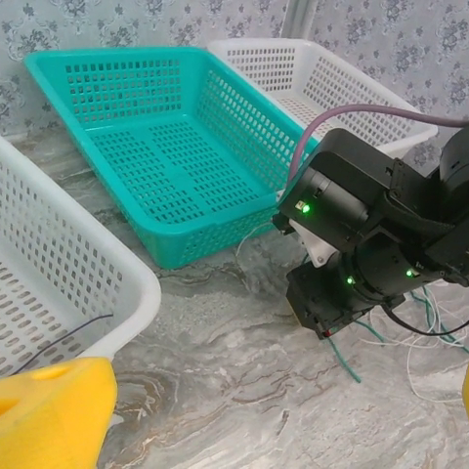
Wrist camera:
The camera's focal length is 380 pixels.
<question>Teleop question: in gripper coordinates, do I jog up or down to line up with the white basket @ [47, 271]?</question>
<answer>down</answer>
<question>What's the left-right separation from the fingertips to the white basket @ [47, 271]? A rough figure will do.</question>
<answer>left by 22 cm</answer>
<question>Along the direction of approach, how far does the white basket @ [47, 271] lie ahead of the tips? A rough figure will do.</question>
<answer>about 23 cm</answer>
